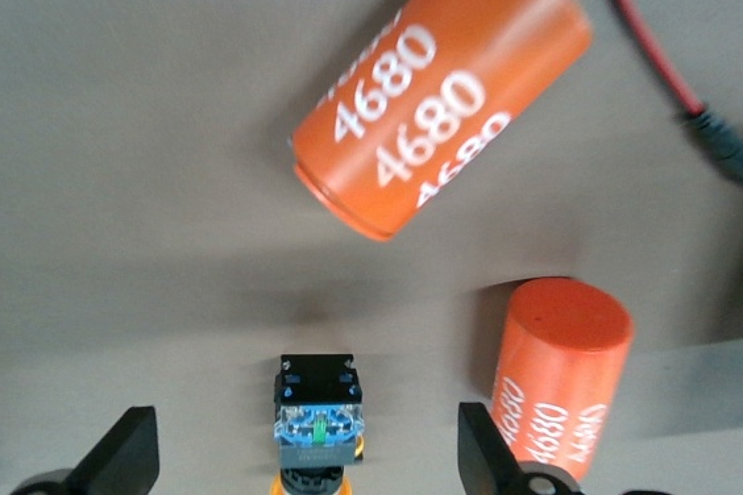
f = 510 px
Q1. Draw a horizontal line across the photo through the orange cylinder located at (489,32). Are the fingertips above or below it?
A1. below

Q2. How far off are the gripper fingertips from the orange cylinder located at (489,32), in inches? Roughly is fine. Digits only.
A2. 5

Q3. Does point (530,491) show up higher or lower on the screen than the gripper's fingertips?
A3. lower

